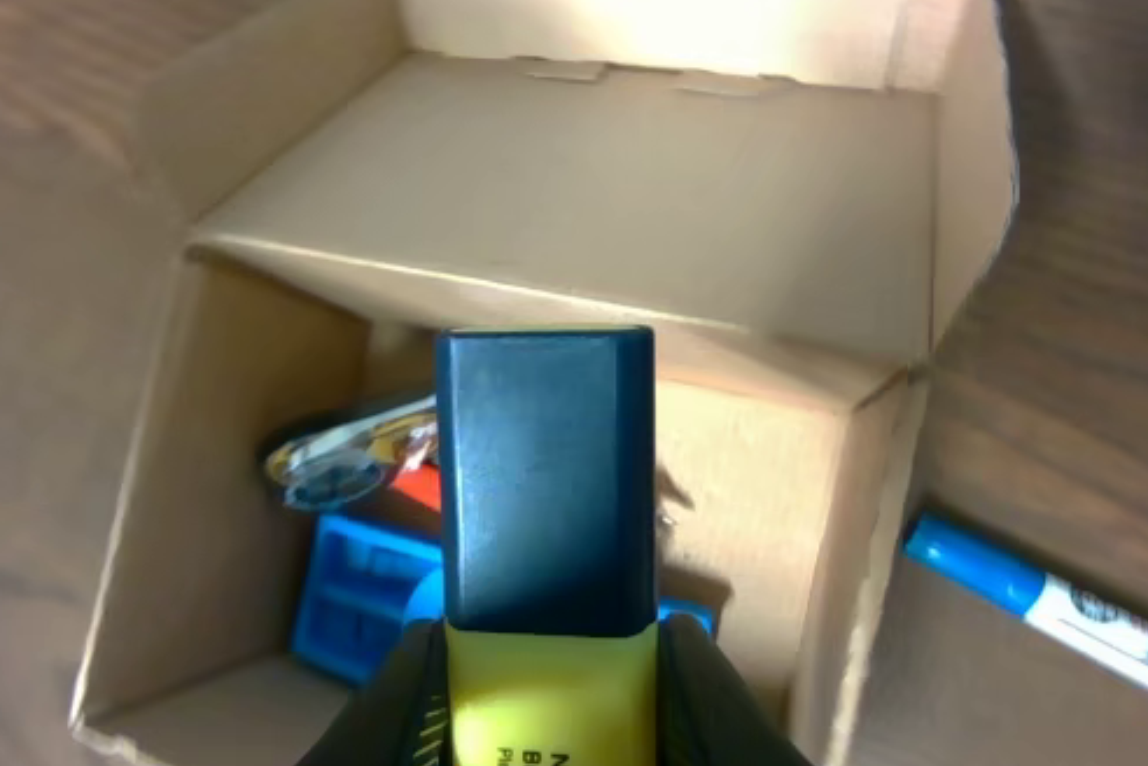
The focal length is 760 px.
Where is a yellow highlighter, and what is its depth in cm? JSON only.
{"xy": [549, 388], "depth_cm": 8.0}
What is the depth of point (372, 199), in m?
0.207
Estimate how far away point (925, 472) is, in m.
0.244
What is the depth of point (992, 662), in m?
0.234
